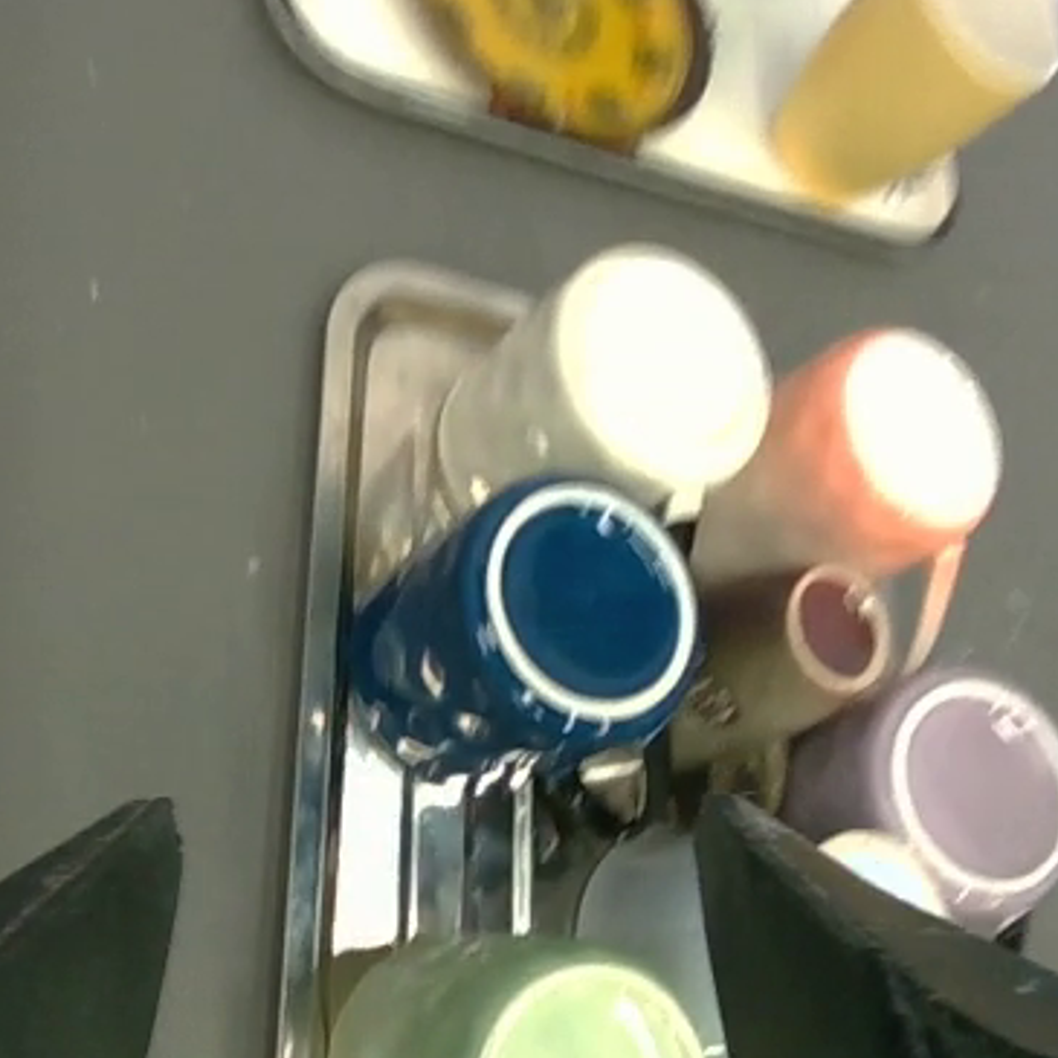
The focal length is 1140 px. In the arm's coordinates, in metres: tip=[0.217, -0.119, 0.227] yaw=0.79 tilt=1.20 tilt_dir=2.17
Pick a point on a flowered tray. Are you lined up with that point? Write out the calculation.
Flowered tray: at (346, 30)
Where the gripper would land, going straight down: (139, 929)
Offset right in the image ≈ 0.052 m
Offset up in the image ≈ 0.343 m
Image right, in the arm's axes = (cos(yaw), sin(yaw)) = (cos(0.79), sin(0.79)) = (0.704, 0.710)
Image up, in the arm's axes = (-sin(yaw), cos(yaw)) = (-0.710, 0.704)
Move = offset right * image right + offset up * image up = 0.052 * (0.704, 0.710) + 0.343 * (-0.710, 0.704) = (-0.207, 0.278) m
Goal = tip + move = (0.217, -0.119) + (-0.207, 0.278) = (0.010, 0.159) m
Length of the move = sqrt((-0.207)^2 + 0.278^2) = 0.347 m
Lined up (within 0.02 m)? 0.347 >= 0.02, so no
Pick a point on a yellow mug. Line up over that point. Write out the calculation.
Yellow mug: at (920, 71)
Where the gripper would land, going straight down: (139, 929)
Offset right in the image ≈ 0.266 m
Offset up in the image ≈ 0.335 m
Image right, in the arm's axes = (cos(yaw), sin(yaw)) = (cos(0.79), sin(0.79)) = (0.704, 0.710)
Image up, in the arm's axes = (-sin(yaw), cos(yaw)) = (-0.710, 0.704)
Move = offset right * image right + offset up * image up = 0.266 * (0.704, 0.710) + 0.335 * (-0.710, 0.704) = (-0.051, 0.425) m
Goal = tip + move = (0.217, -0.119) + (-0.051, 0.425) = (0.166, 0.306) m
Length of the move = sqrt((-0.051)^2 + 0.425^2) = 0.428 m
Lined up before moving (within 0.02 m)? 0.428 >= 0.02, so no
